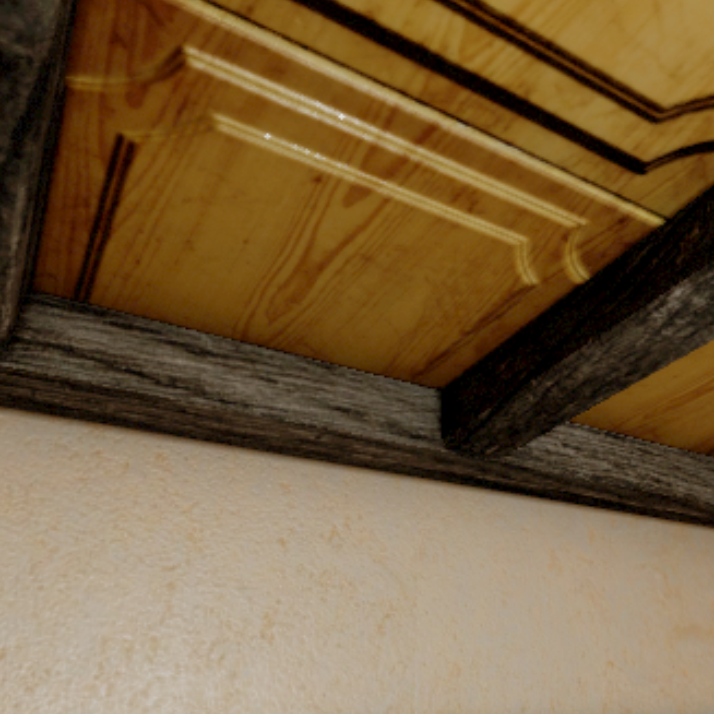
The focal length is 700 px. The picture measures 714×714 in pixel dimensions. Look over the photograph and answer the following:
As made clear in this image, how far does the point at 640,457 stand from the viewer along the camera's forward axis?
154 centimetres

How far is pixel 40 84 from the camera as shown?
0.66 meters

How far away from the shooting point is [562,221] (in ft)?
2.98

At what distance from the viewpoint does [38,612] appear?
3.70 feet

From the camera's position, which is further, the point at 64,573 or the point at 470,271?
the point at 64,573

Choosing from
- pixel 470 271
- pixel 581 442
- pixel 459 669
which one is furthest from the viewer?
pixel 581 442

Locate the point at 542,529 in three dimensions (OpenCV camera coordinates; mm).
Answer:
(431, 394, 1546)

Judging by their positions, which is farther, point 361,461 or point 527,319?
point 361,461

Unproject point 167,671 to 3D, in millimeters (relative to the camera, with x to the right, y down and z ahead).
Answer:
(-275, 481, 1154)

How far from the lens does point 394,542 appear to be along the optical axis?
139cm

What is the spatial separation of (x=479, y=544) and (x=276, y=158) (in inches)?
37.3

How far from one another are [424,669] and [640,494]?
63 cm

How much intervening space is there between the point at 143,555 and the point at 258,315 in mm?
427

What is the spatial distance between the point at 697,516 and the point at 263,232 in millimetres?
1356

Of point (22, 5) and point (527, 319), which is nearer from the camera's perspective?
point (22, 5)

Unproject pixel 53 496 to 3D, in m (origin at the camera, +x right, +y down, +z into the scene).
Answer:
(-0.45, 0.22, 1.20)

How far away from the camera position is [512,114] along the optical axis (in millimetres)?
758

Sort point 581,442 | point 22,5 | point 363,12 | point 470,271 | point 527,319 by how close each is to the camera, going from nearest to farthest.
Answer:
point 22,5, point 363,12, point 470,271, point 527,319, point 581,442

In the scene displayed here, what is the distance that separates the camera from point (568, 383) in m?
1.08

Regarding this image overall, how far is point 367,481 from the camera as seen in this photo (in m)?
1.42

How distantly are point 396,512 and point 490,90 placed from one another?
0.91 metres

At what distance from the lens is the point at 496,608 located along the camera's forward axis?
142cm

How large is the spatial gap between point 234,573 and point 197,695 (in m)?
0.19
